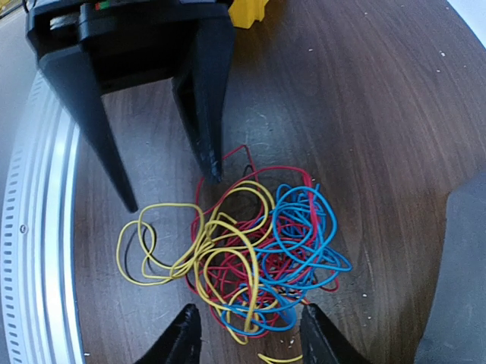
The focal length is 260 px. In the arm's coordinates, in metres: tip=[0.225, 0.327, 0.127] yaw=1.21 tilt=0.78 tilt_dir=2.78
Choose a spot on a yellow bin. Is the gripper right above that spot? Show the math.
Yellow bin: at (245, 11)
Going straight down, the gripper lands at: (251, 296)
Gap right in the picture ≈ 0.001 m
Gap up in the picture ≈ 0.312 m
Picture right, in the arm's axes = (cos(yaw), sin(yaw)) = (cos(1.21), sin(1.21)) = (0.353, 0.936)
Picture up, in the arm's axes = (-sin(yaw), cos(yaw)) = (-0.936, 0.353)
Move = gap right * picture right + gap up * picture up = 0.001 * (0.353, 0.936) + 0.312 * (-0.936, 0.353) = (-0.292, 0.111) m
New position = tip + move = (0.225, 0.327) + (-0.292, 0.111) = (-0.067, 0.438) m
Length of the move = sqrt((-0.292)^2 + 0.111^2) = 0.312 m
Lined up (within 0.02 m)? 0.312 >= 0.02, so no
